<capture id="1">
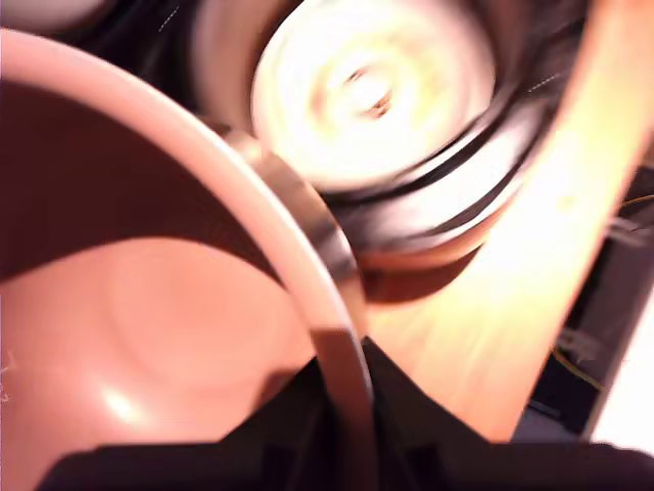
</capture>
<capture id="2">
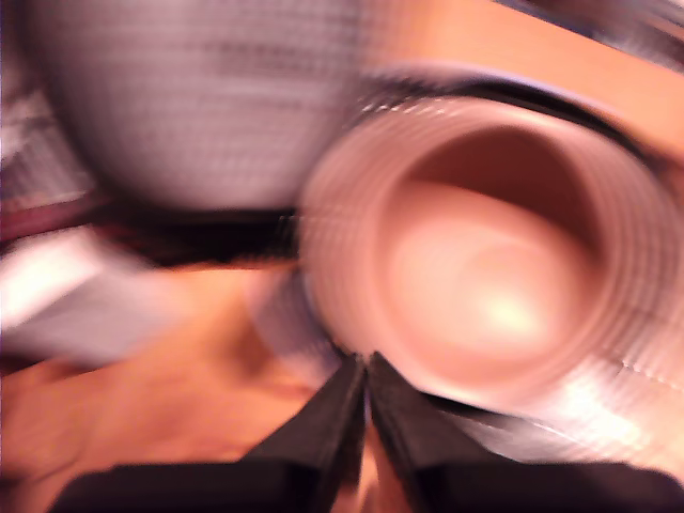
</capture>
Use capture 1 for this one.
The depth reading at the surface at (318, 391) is 9.9 cm.
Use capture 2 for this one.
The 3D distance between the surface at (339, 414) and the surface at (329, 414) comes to 0.2 cm.
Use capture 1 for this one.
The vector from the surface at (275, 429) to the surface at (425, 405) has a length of 2.9 cm.
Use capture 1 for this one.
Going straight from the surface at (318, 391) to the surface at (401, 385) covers 1.8 cm.
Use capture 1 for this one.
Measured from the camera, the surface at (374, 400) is 9.8 cm away.
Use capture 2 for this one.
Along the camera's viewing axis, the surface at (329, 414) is 9.6 cm out.
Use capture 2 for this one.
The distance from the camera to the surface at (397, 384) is 10.9 cm.
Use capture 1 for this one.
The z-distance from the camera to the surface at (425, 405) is 9.1 cm.
